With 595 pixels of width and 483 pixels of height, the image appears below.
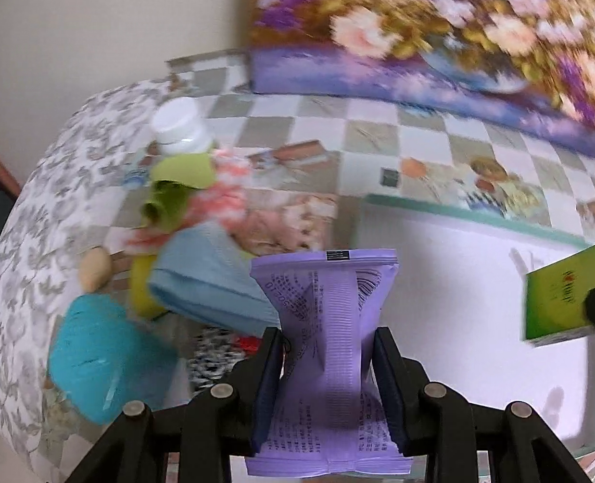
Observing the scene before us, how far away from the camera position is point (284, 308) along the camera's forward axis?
4.42 inches

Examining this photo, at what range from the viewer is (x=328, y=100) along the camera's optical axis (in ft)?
1.24

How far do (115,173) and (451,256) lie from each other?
44.1 cm

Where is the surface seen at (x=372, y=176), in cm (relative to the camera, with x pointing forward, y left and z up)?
(30.8, -8.0, 7.1)

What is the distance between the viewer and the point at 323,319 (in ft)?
0.31

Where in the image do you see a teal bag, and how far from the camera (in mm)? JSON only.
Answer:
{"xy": [99, 357], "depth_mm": 153}

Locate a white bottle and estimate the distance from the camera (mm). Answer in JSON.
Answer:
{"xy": [179, 122], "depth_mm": 232}

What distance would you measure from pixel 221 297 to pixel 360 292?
0.10 metres

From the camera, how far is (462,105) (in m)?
0.34

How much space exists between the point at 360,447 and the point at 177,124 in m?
0.26

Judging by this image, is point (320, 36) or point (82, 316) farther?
point (320, 36)

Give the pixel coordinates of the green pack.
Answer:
(566,295)

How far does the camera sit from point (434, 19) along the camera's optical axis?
0.27m

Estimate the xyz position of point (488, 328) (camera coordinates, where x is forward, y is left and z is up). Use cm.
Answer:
(21.6, -17.1, -7.7)

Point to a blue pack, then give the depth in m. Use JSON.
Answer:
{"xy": [210, 280], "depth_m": 0.177}

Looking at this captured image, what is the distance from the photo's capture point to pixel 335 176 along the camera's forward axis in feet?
1.02

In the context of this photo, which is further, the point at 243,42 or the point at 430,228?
the point at 243,42

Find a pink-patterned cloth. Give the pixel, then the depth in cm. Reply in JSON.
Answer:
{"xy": [229, 194], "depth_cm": 26.1}

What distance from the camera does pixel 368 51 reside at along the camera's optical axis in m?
0.32

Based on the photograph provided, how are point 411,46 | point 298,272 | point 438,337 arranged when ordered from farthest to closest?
point 411,46 → point 438,337 → point 298,272

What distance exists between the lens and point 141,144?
1.257 ft

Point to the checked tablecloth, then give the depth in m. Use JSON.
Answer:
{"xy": [373, 132], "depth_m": 0.341}

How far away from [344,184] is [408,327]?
16.0 centimetres
